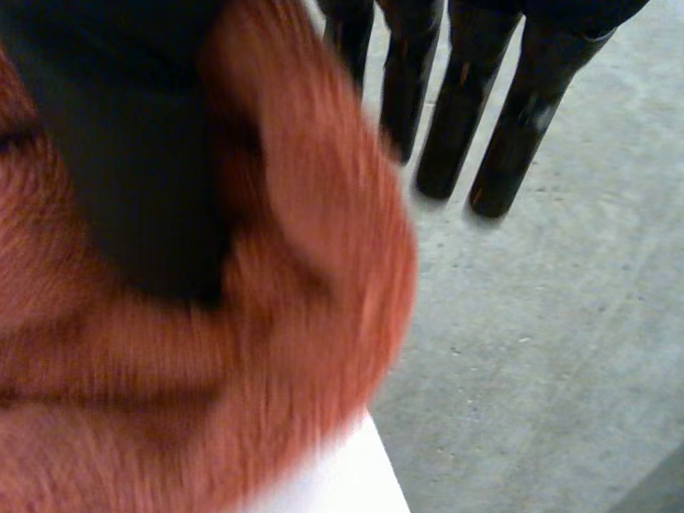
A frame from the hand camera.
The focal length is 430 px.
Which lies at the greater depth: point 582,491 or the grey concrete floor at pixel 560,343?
Point 582,491
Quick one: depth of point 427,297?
23.3 inches
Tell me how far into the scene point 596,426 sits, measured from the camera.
30.0 inches
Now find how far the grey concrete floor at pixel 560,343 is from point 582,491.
14.2 inches
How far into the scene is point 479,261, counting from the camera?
23.2 inches
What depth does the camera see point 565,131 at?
21.6 inches
